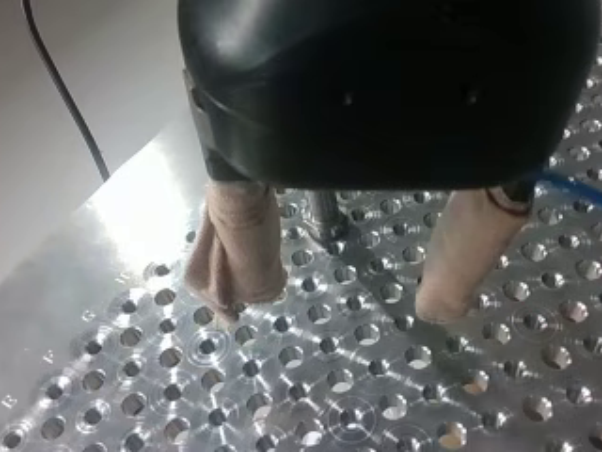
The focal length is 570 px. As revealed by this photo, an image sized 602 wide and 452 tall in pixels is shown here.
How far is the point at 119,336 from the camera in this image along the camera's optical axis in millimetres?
217

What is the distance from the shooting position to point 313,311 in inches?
8.31

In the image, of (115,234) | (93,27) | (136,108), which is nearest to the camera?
(115,234)

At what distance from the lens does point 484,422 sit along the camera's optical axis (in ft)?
0.57

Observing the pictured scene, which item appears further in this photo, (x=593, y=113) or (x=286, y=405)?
(x=593, y=113)

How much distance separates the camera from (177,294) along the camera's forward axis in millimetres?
226

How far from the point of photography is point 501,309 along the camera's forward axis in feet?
0.65

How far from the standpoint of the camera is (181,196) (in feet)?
0.86

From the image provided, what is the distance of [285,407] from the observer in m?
0.19

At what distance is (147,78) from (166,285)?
57.35 inches

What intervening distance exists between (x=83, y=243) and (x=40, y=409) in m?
0.08

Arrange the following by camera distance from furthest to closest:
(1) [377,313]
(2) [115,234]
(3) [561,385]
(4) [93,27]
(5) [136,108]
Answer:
(4) [93,27], (5) [136,108], (2) [115,234], (1) [377,313], (3) [561,385]

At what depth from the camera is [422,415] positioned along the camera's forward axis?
178 mm

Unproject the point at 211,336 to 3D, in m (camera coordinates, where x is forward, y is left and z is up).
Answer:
(0.211, 0.033, -0.041)

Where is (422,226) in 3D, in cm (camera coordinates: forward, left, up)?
(22.9, -4.9, 0.0)

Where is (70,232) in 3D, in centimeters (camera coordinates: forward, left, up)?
(25.8, 10.2, -0.3)

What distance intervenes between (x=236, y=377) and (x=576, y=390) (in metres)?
0.11

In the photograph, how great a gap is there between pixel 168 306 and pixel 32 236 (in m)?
1.13

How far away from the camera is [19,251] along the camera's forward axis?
1.20 meters

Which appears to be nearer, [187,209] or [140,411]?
[140,411]

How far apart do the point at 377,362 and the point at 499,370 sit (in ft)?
0.13

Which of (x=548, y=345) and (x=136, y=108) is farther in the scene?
(x=136, y=108)

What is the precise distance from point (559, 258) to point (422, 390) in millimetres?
74
